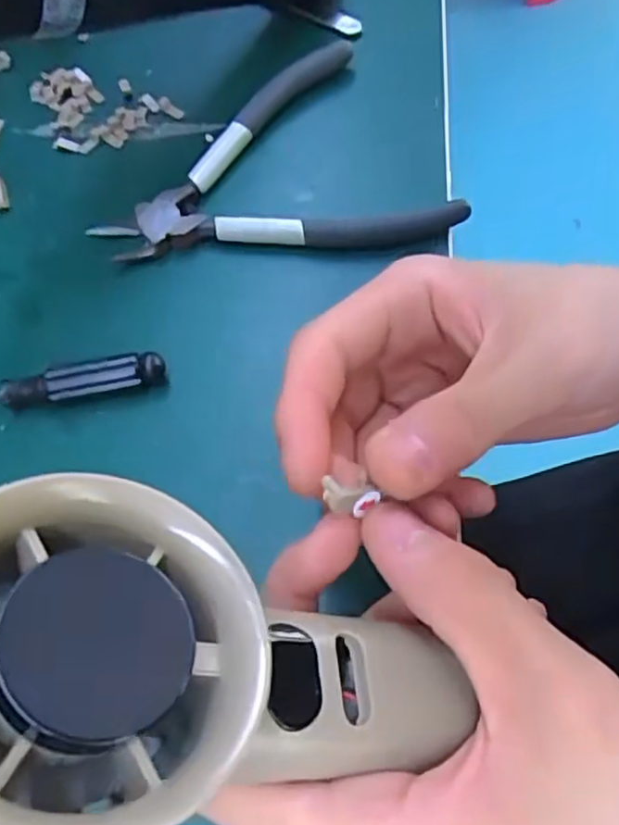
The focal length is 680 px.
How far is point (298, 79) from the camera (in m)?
0.295
